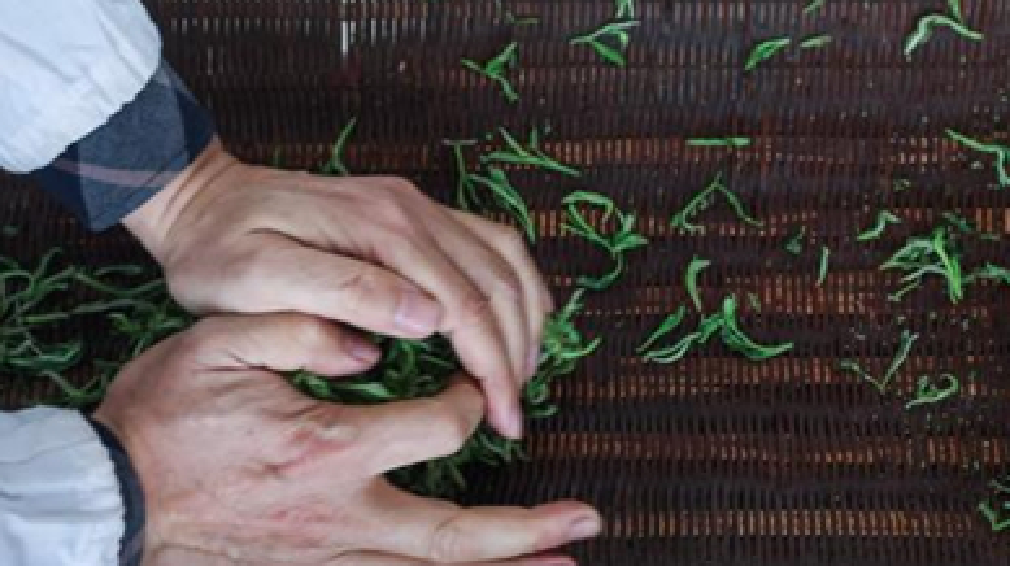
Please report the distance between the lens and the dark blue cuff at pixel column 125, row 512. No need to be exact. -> Roughly 81 cm from the viewpoint.
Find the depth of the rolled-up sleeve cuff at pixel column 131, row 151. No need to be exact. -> I'd say 86 cm.
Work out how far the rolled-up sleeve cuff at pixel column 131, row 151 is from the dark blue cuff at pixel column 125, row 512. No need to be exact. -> They're about 15 cm apart.
